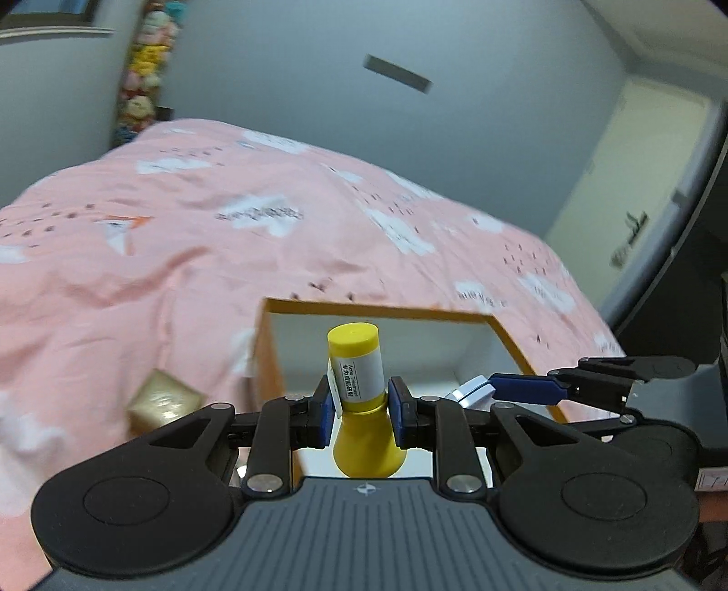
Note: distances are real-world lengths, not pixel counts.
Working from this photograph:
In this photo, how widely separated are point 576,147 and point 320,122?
1912mm

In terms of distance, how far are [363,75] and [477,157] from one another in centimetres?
93.6

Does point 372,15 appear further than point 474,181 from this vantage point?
No

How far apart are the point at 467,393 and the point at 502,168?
2.380 metres

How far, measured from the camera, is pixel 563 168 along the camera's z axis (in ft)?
7.067

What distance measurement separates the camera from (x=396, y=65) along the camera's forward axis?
167.2cm

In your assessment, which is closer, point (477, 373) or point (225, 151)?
point (477, 373)

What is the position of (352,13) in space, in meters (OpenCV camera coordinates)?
(-0.079, -1.688, 1.429)

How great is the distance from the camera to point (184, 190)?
58.7cm

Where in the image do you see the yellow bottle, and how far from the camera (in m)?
(362, 409), 0.135 m

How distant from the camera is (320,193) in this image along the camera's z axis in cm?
69.7

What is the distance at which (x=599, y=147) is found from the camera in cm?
202.3

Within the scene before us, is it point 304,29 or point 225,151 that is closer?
point 225,151

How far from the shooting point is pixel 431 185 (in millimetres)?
2179

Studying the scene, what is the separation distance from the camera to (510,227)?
122.2 cm

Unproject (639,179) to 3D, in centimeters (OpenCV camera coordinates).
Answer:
(190.8, -87.0, 168.1)

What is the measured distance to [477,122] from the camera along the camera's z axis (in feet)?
6.317

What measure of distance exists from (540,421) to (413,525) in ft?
0.169
